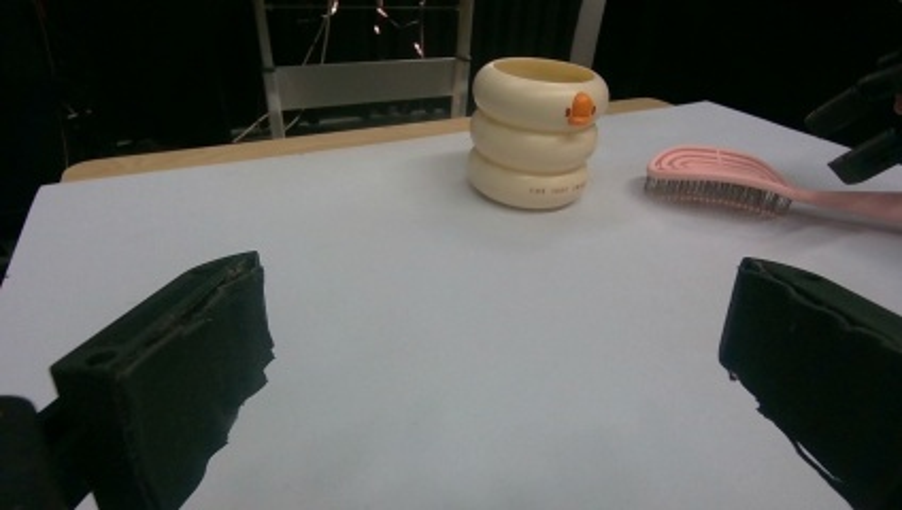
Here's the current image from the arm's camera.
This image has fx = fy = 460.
From this photo, how wide is the cup? 96 millimeters.
Report the depth value at the brush. 378 millimeters.
How much distance lies between the brush at (722, 181) and the cup at (539, 132), point to point? 168 millimeters.
Tell me the distance from the viewpoint to the cup. 333 millimeters.
